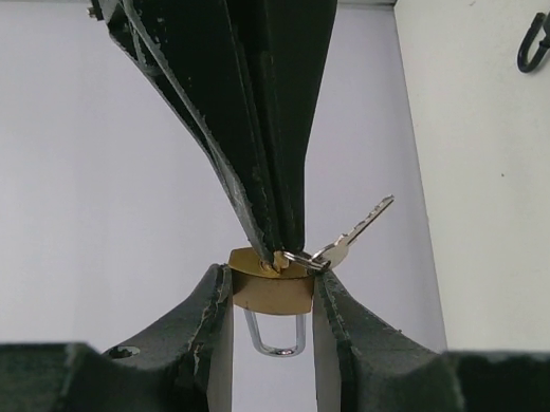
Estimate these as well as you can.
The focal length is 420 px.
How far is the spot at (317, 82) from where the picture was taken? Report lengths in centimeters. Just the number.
10.8
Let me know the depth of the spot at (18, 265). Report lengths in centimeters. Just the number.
63.2
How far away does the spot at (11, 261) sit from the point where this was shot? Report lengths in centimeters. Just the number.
63.3
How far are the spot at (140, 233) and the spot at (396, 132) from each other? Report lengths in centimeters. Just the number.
46.8
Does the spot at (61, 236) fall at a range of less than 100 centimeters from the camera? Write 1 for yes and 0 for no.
1
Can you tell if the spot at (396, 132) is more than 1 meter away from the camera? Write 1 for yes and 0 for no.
0
